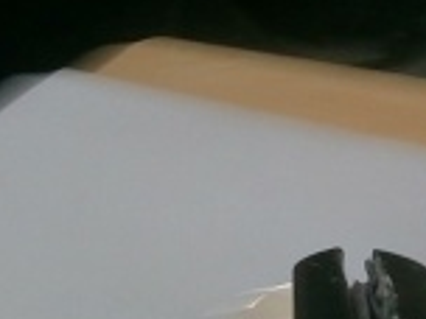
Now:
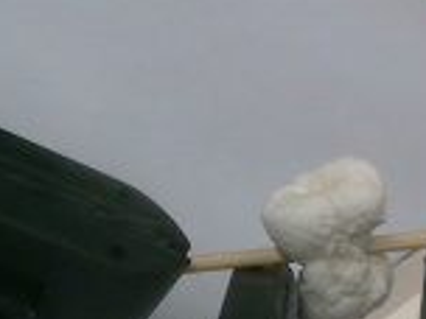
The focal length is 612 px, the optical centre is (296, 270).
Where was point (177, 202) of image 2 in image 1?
out of view
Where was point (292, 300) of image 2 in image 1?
on the gripper
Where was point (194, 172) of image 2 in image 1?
out of view
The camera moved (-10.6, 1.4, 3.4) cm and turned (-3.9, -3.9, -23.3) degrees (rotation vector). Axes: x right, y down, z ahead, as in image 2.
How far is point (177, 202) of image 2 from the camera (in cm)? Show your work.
In image 1: out of view, so can't triangulate
Depth: about 24.5 cm
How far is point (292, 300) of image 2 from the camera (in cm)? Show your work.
In image 1: it moves with the camera, so can't triangulate
Depth: about 8.2 cm
